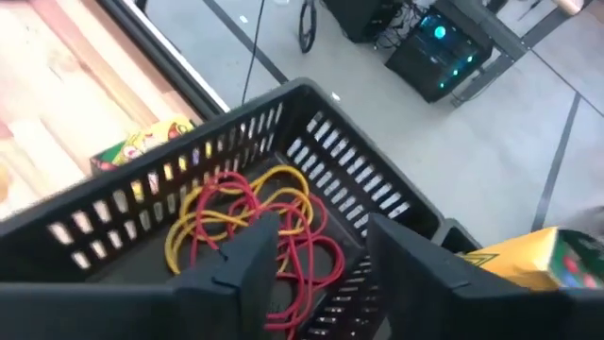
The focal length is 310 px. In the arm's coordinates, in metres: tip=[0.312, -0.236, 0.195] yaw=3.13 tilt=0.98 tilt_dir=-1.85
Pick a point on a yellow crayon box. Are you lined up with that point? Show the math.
Yellow crayon box: pixel (543, 255)
Spot straight below the gripper: (225, 309)
Gap right in the picture ~ 0.075 m
Gap up in the picture ~ -0.009 m, ignoring height (the point only appears above the landing spot because of the viewpoint)
Picture right, in the arm's axes = (cos(yaw), sin(yaw)) = (cos(3.13), sin(3.13)) = (-1.000, 0.012)
Picture up, in the arm's axes = (-sin(yaw), cos(yaw)) = (-0.012, -1.000)
Move = gap right * picture right + gap up * picture up = 0.075 * (-1.000, 0.012) + (-0.009) * (-0.012, -1.000) = (-0.075, 0.010) m
Goal = tip + move = (0.312, -0.236) + (-0.075, 0.010) = (0.237, -0.226) m
Length of the move = sqrt((-0.075)**2 + 0.010**2) = 0.076 m
Lined up (within 0.02 m)? 0.076 >= 0.02, so no
